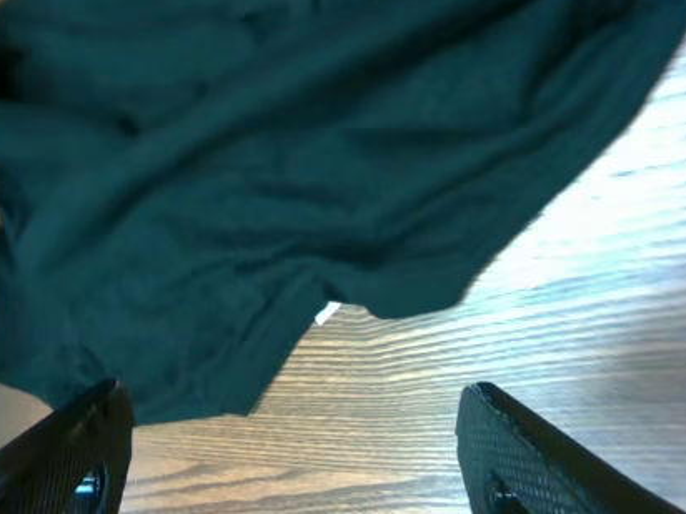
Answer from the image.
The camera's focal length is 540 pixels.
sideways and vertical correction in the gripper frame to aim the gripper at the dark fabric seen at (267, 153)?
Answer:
left: 0.017 metres, down: 0.032 metres
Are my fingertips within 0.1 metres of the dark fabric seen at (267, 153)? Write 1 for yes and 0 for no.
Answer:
0
